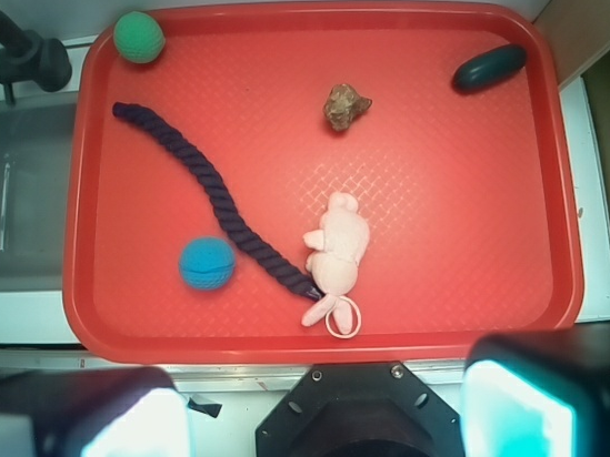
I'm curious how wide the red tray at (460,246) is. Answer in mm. Somewhere near 409 mm.
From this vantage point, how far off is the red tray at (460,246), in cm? The depth is 29.9 cm.
